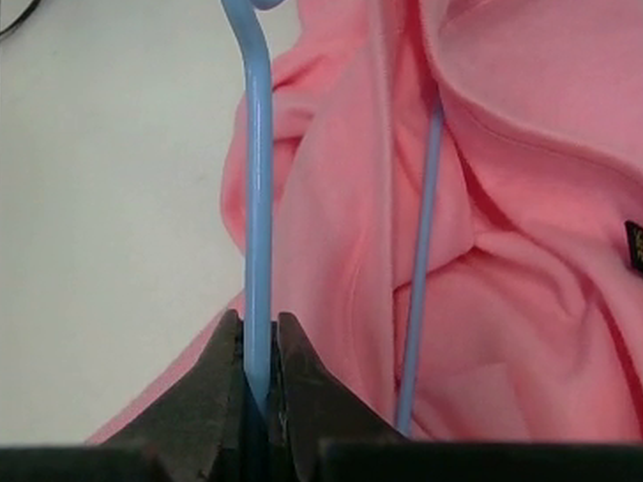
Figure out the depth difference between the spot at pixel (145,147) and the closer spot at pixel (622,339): 12.2 centimeters
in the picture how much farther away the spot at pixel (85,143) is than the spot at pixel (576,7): 11.0 centimeters
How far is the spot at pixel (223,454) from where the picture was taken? 7.7 centimeters
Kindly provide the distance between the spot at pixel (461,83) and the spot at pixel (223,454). 16.0 centimeters
